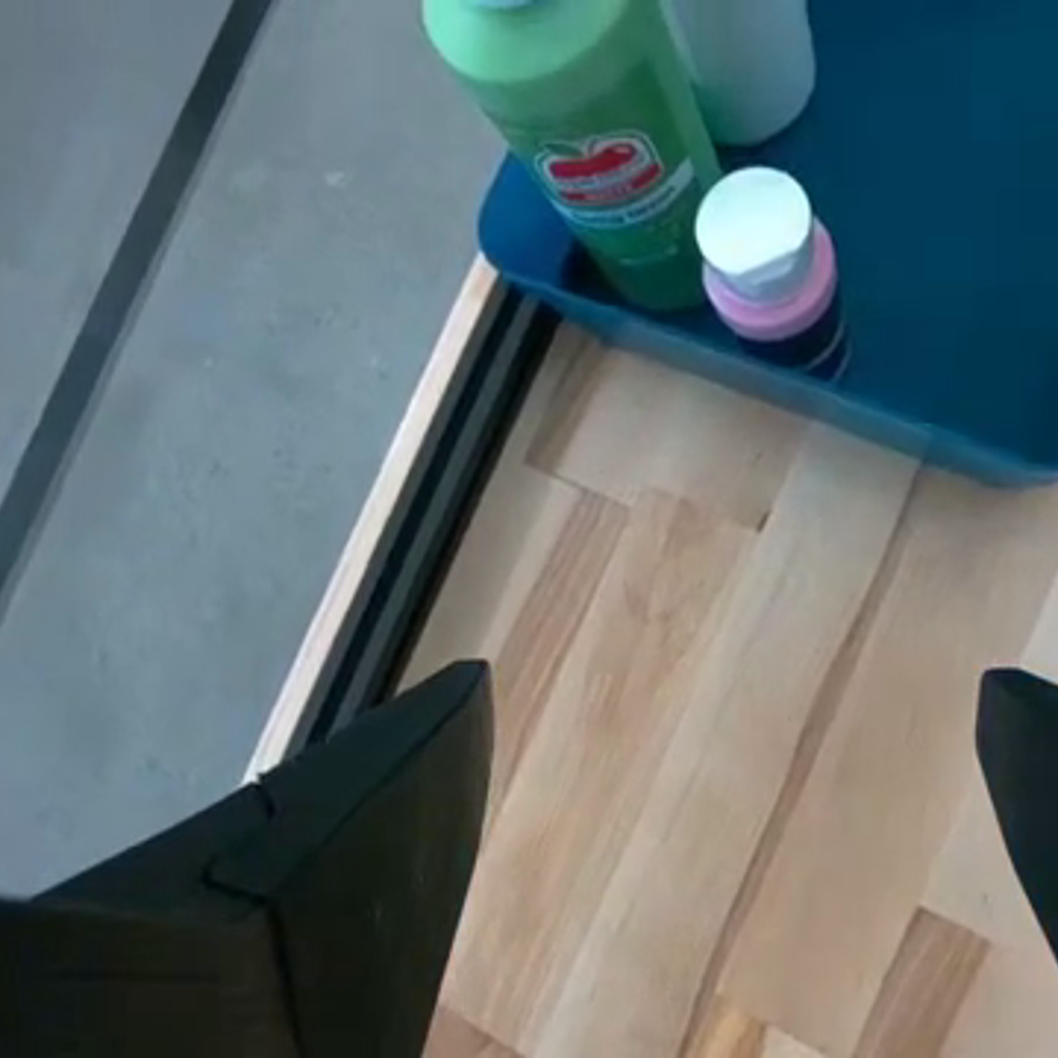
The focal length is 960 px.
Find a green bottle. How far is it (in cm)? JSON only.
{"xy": [568, 69], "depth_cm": 19.8}
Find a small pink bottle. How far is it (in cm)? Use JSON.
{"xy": [771, 274], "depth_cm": 22.0}
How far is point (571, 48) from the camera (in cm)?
19.6
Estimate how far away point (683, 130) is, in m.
0.243
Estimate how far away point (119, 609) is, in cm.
136.9
